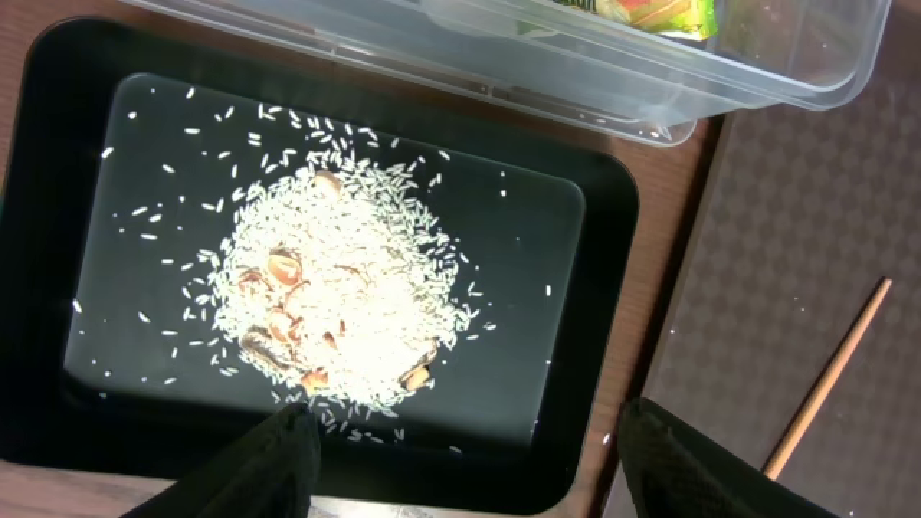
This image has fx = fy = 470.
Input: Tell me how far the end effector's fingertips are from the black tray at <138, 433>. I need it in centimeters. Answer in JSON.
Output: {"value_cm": 21.6}
